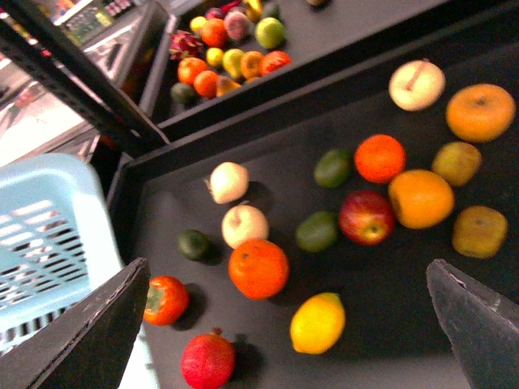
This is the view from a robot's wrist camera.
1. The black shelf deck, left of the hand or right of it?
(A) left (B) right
B
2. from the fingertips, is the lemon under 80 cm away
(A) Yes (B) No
A
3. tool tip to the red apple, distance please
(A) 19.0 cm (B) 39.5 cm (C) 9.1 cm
B
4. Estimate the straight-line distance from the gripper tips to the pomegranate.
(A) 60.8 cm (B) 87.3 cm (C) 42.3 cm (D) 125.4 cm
C
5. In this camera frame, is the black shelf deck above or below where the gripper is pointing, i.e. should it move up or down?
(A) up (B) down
B
